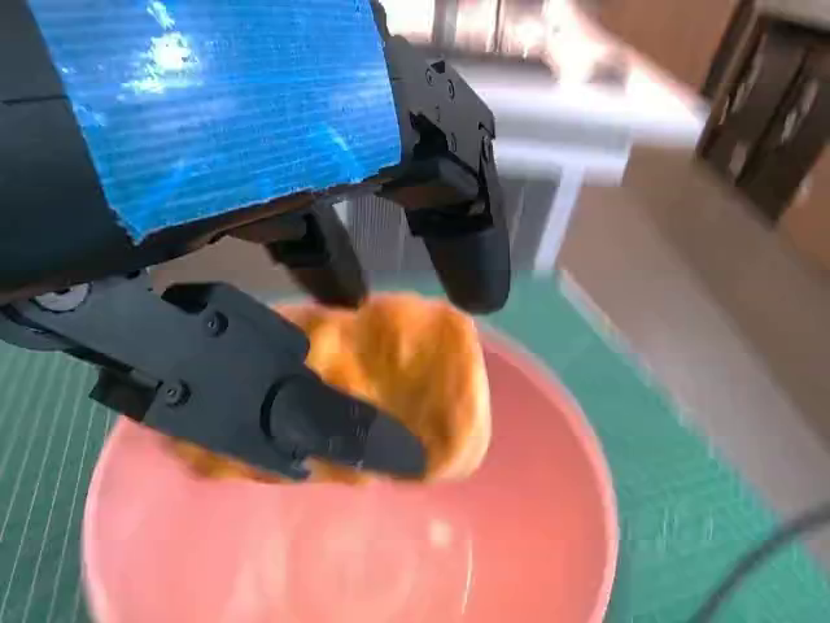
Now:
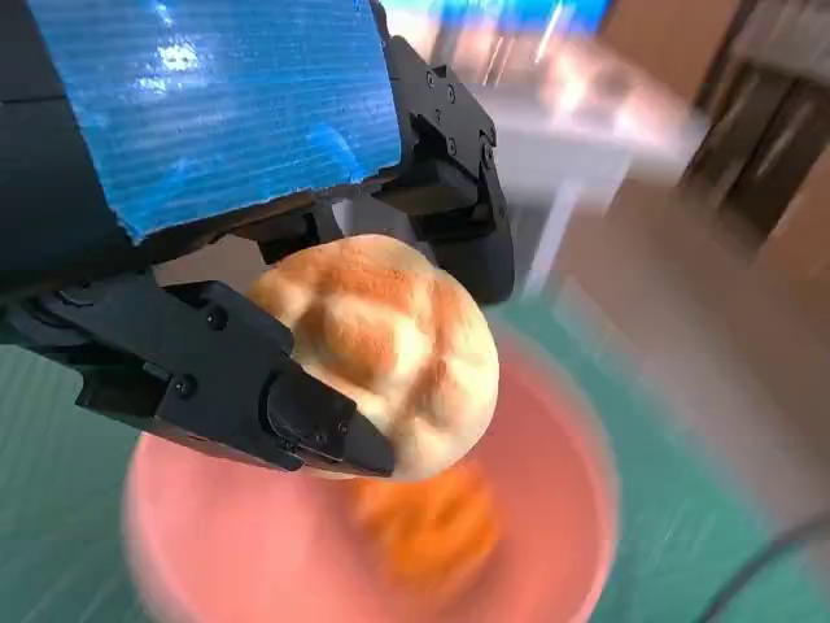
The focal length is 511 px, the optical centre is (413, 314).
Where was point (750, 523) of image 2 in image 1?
[758, 514]
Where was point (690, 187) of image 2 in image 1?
[705, 159]
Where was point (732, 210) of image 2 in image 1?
[749, 181]
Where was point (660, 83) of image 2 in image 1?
[675, 49]
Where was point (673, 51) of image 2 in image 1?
[689, 14]
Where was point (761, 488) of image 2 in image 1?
[778, 465]
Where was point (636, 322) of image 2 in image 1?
[649, 298]
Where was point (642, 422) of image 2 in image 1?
[646, 409]
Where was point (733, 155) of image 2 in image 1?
[751, 122]
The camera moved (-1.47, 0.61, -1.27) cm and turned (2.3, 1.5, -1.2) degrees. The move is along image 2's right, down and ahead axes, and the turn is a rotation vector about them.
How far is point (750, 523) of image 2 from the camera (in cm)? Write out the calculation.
Match in image 1: (758, 514)
Lens distortion: small
Without the rotation = (758, 514) rotated by (-2.3, -1.5, 1.2) degrees = (740, 541)
Disparity in y = 541 - 523 = 18 px
Pixels from centre = 541 - 314 = 227 px
Depth = (focal length · move down - pixels from centre · move ahead) / disparity = (511 · 0.61 - 227 · (-1.27)) / 18 = (311.71 - (-288.29)) / 18 = 600 / 18 = 33.3 cm
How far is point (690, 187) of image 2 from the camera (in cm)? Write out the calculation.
Match in image 1: (705, 159)
Lens distortion: small
Without the rotation = (705, 159) rotated by (-2.3, -1.5, 1.2) degrees = (687, 189)
Disparity in x = 687 - 690 = -3 px, too small to triangulate
Estimated depth ≈ 275.7 cm
